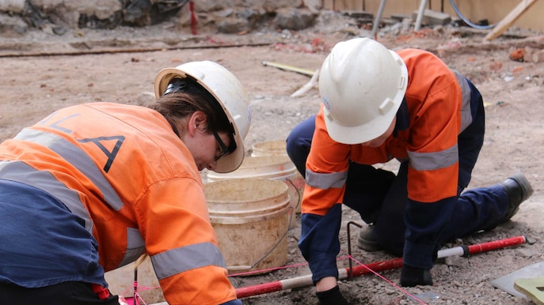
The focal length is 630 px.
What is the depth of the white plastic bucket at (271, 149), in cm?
428.1
